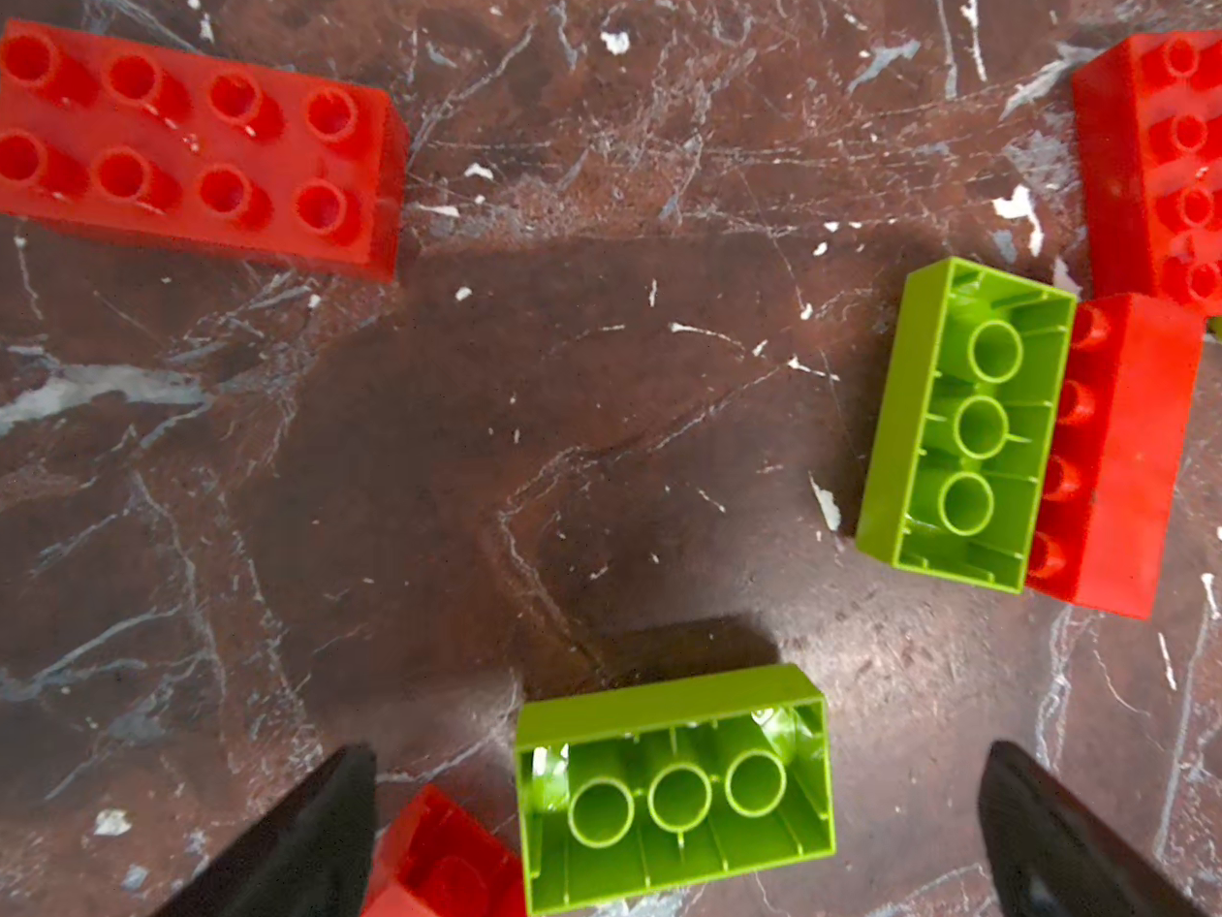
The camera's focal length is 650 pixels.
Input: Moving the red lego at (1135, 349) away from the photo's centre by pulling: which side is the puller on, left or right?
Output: Right
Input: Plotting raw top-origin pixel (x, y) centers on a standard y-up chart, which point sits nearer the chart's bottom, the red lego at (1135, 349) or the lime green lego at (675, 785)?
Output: The red lego
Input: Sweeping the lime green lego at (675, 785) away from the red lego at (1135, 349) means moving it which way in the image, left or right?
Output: Left
